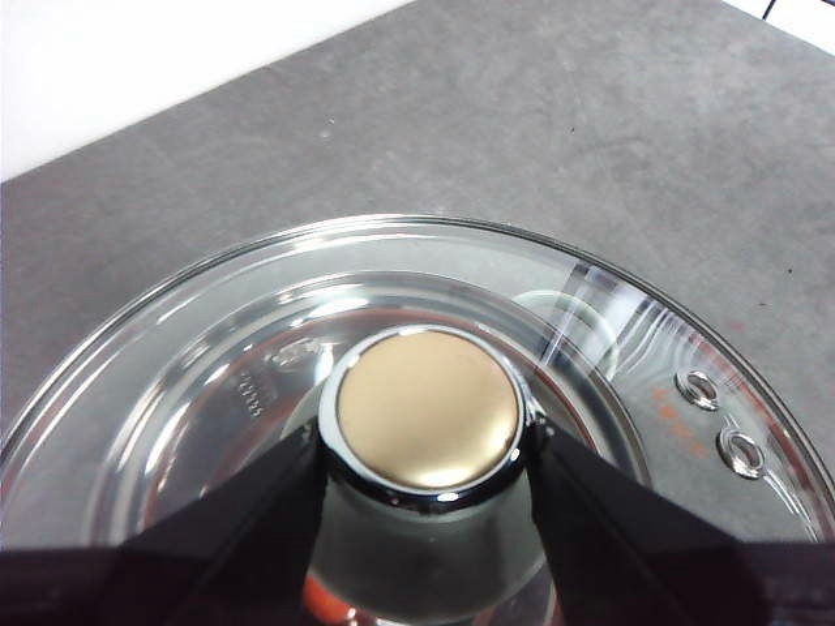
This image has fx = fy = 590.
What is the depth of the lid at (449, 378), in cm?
18.4
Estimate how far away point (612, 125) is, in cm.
63.9
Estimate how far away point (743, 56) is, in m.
0.727
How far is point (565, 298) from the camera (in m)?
0.217
